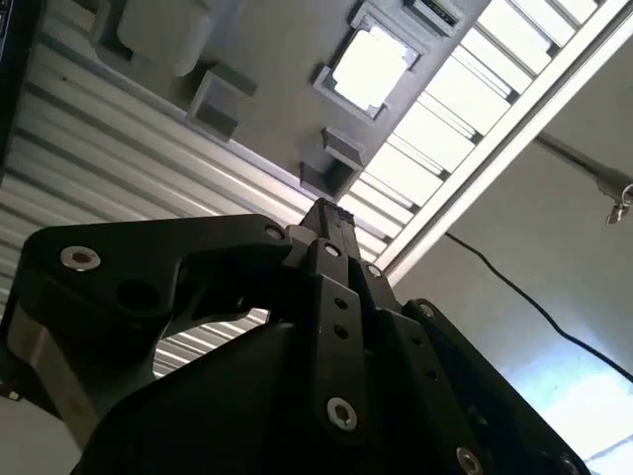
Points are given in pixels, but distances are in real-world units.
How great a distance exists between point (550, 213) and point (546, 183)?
12.0 cm

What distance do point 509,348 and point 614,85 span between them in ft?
3.467

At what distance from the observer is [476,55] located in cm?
29.1

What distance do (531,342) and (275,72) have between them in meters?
1.718

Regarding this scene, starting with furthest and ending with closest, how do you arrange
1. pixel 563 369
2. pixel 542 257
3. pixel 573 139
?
pixel 563 369
pixel 542 257
pixel 573 139

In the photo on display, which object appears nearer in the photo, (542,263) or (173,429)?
(173,429)

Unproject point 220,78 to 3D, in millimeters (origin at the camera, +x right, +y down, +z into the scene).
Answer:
(-62, -103, 253)

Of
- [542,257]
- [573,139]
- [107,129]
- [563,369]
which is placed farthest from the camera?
[563,369]

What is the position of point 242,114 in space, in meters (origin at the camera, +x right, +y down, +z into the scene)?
(-0.056, -0.095, 0.302)

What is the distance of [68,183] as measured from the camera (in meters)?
0.336

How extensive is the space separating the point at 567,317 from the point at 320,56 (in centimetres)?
168.6

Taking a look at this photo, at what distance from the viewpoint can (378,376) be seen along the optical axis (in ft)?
0.285

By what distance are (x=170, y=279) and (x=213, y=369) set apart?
2.0 cm

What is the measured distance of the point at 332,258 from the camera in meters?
0.114

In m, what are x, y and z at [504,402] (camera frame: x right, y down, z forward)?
(0.044, 0.039, 0.091)

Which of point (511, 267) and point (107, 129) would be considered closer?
point (107, 129)

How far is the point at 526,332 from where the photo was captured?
158.1cm

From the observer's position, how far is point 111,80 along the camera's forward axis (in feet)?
0.964

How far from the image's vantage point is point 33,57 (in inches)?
11.05

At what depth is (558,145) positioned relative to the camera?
57.0 cm

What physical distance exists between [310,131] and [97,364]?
0.268 metres

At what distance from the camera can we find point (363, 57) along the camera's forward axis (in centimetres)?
27.0

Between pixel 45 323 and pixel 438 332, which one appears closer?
pixel 45 323
